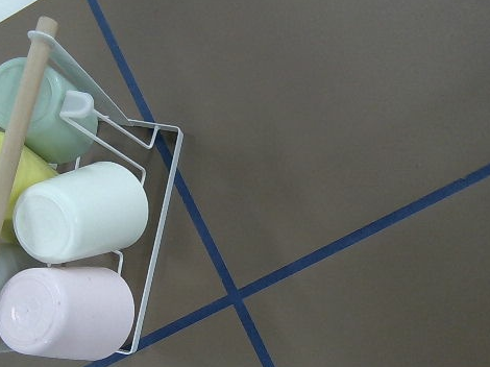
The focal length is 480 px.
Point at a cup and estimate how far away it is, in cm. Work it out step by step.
Pixel: (72, 312)
Edge pixels: (65, 268), (65, 358)
Size in pixels = 358 − 268 = 90 px
Real size ≈ 6.3 cm
Distance from the camera = focal length × real size ÷ size in pixels = 480 × 6.3 ÷ 90 = 33.6 cm
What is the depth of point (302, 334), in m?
0.444
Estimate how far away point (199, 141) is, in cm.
49.1
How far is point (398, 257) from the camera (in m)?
0.439
